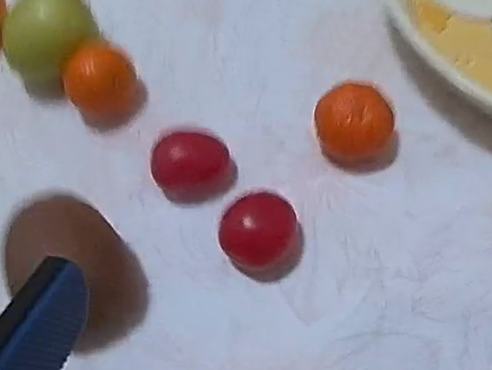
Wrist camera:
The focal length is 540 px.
From this photo, how wide is the red tomato at x=258, y=229?
1.2 inches.

i need the depth for the red tomato at x=258, y=229
7.9 inches.

